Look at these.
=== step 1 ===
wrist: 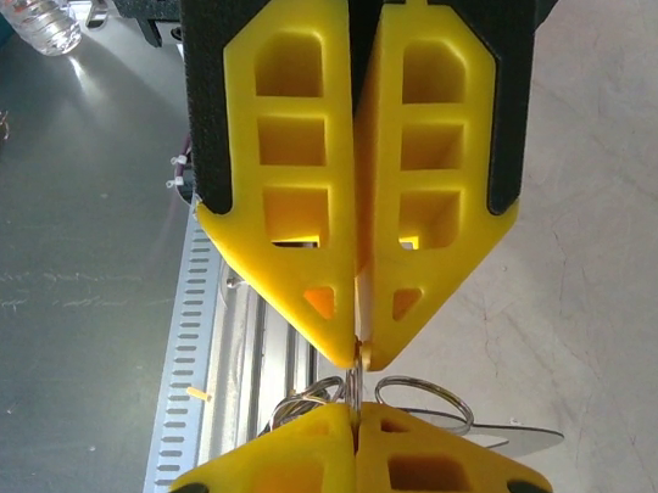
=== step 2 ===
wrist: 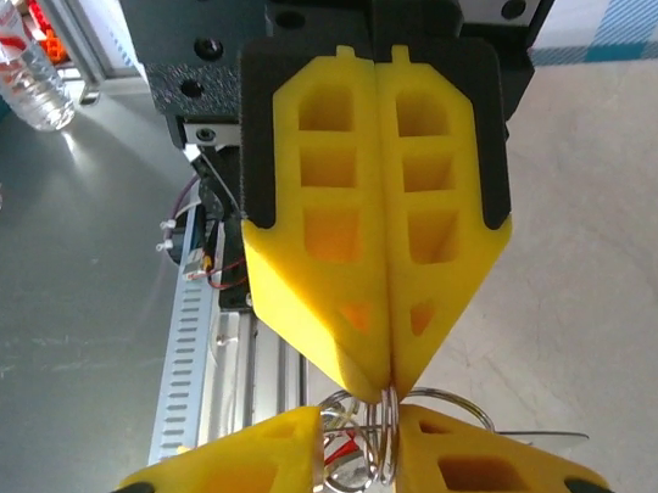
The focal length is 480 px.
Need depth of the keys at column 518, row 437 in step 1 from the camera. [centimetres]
37.8 cm
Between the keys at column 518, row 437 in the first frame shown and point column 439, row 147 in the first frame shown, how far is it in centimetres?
36.5 cm
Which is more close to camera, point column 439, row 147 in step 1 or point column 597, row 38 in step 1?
point column 439, row 147 in step 1
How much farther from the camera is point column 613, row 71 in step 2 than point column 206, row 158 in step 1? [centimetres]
57.7 cm
